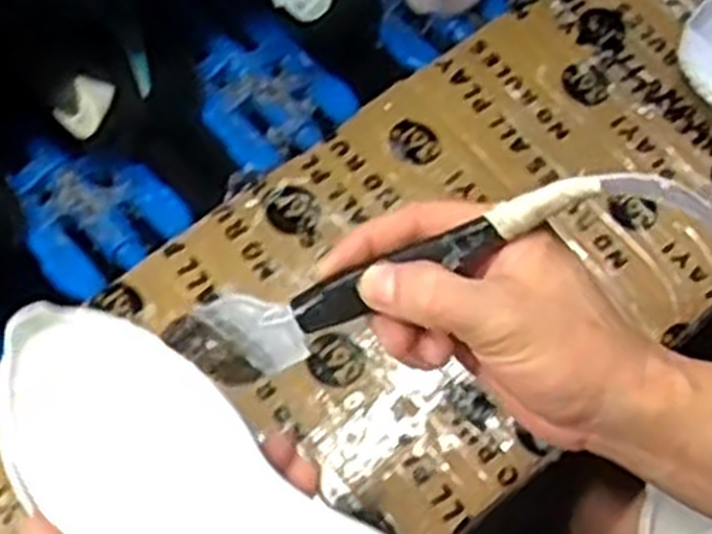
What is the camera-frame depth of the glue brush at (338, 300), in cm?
39.4
